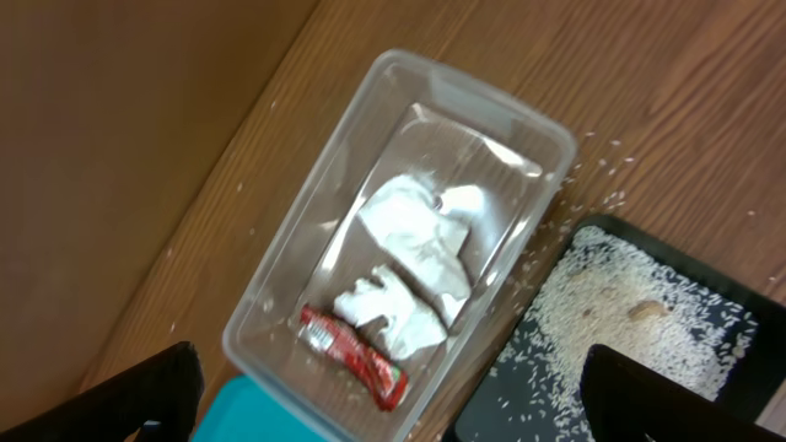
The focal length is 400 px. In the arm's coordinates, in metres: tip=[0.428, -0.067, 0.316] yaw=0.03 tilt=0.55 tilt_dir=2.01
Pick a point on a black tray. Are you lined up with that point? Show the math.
Black tray: pixel (757, 375)
Spot straight below the gripper: (463, 277)
Gap right in the picture ≈ 0.238 m
Gap up in the picture ≈ -0.075 m
Picture right, in the arm's axes = (cos(yaw), sin(yaw)) = (cos(0.03), sin(0.03)) = (1.000, 0.030)
Picture up, in the arm's axes = (-sin(yaw), cos(yaw)) = (-0.030, 1.000)
Move = gap right * picture right + gap up * picture up = 0.238 * (1.000, 0.030) + (-0.075) * (-0.030, 1.000) = (0.240, -0.068) m
Goal = tip + move = (0.428, -0.067) + (0.240, -0.068) = (0.668, -0.135) m
Length of the move = sqrt(0.240^2 + (-0.068)^2) = 0.249 m
Lined up (within 0.02 m)? 0.249 >= 0.02, so no
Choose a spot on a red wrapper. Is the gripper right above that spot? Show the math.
Red wrapper: pixel (328, 335)
Spot straight below the gripper: (463, 277)
Gap right in the picture ≈ -0.143 m
Gap up in the picture ≈ -0.066 m
Picture right, in the arm's axes = (cos(yaw), sin(yaw)) = (cos(0.03), sin(0.03)) = (1.000, 0.030)
Picture up, in the arm's axes = (-sin(yaw), cos(yaw)) = (-0.030, 1.000)
Move = gap right * picture right + gap up * picture up = -0.143 * (1.000, 0.030) + (-0.066) * (-0.030, 1.000) = (-0.141, -0.070) m
Goal = tip + move = (0.428, -0.067) + (-0.141, -0.070) = (0.287, -0.137) m
Length of the move = sqrt((-0.141)^2 + (-0.070)^2) = 0.157 m
Lined up (within 0.02 m)? 0.157 >= 0.02, so no
